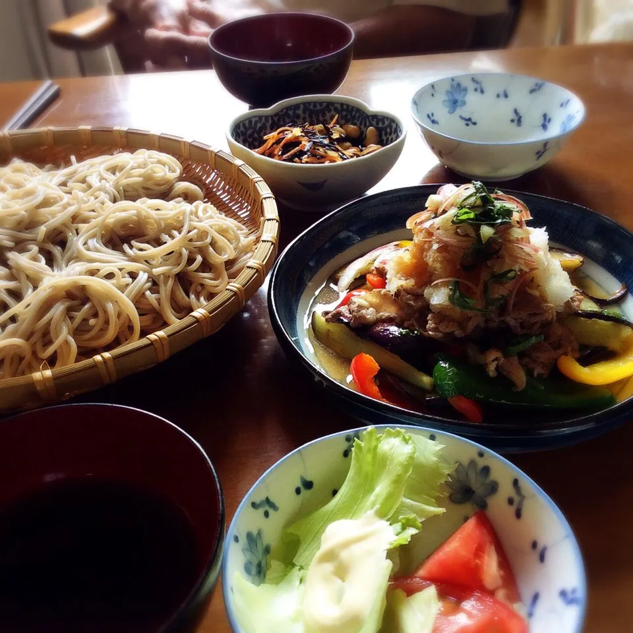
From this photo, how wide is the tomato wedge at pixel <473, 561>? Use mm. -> I'd say 36 millimeters.
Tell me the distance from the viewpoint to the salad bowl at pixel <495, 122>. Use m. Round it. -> The salad bowl at pixel <495, 122> sits about 0.68 meters away.
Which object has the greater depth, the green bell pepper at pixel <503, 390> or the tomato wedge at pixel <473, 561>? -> The green bell pepper lies farther out.
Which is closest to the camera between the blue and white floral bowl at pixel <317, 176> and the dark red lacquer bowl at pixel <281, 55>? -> The blue and white floral bowl is nearer.
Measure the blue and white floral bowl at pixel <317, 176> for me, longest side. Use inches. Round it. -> I'd put the blue and white floral bowl at pixel <317, 176> at 5 inches.
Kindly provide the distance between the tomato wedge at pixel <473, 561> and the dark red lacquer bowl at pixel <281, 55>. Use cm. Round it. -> Estimated: 51 centimeters.
